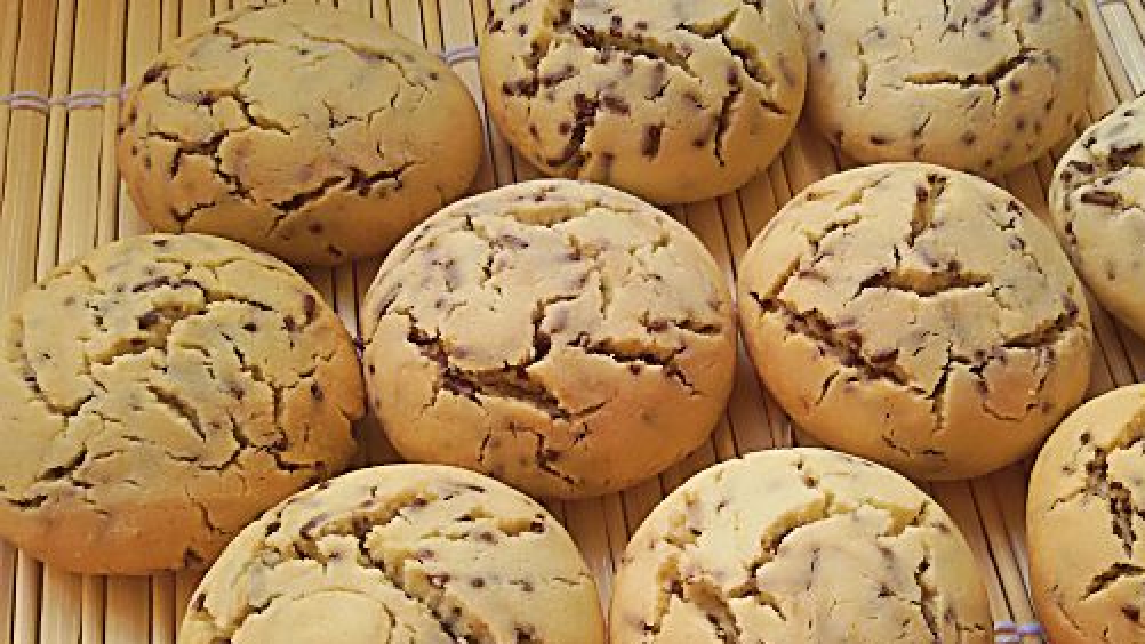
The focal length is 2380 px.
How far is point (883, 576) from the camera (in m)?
0.325
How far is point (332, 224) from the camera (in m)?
0.368
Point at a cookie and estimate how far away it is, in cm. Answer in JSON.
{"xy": [549, 336], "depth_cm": 34.2}
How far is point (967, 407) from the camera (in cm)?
34.8
